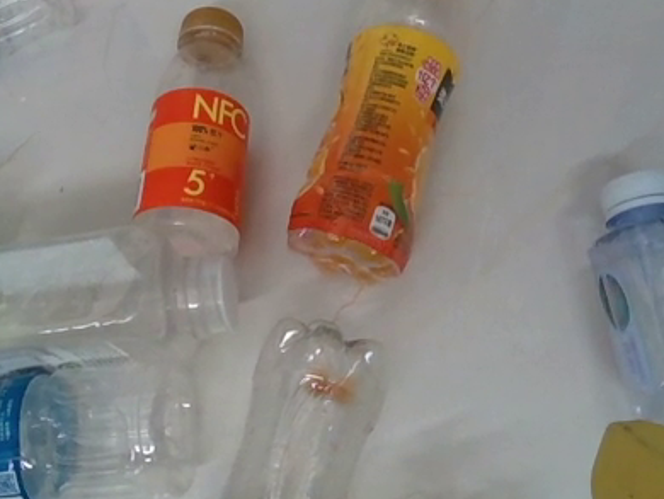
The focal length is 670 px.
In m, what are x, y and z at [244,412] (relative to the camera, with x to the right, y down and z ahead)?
(-0.046, 0.085, 0.352)

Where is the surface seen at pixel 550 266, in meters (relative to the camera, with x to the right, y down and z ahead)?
(0.113, 0.008, 0.364)

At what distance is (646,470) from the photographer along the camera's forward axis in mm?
90

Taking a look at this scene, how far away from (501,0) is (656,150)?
13.1 cm

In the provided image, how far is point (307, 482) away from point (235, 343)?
9.4 centimetres

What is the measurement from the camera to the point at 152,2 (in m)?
0.460

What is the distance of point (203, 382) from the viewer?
1.187 ft

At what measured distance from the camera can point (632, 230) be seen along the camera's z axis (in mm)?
322

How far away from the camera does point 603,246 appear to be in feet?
1.091

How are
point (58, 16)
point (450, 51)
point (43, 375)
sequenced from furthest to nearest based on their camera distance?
1. point (58, 16)
2. point (450, 51)
3. point (43, 375)

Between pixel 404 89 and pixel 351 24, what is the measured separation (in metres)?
0.113

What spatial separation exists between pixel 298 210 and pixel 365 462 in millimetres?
129

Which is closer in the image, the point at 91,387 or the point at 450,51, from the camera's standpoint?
the point at 91,387

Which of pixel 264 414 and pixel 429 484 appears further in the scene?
pixel 429 484

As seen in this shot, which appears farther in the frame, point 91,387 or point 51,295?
point 91,387

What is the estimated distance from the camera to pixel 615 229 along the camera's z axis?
33.6cm

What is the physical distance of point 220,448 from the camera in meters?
0.348

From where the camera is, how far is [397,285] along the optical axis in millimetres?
369

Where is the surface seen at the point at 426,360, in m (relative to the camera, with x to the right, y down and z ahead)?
(0.047, 0.056, 0.354)

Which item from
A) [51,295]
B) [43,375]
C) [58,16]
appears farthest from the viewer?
[58,16]

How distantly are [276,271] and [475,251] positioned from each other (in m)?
0.109

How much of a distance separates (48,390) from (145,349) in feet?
0.187

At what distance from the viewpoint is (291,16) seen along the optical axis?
0.441 m
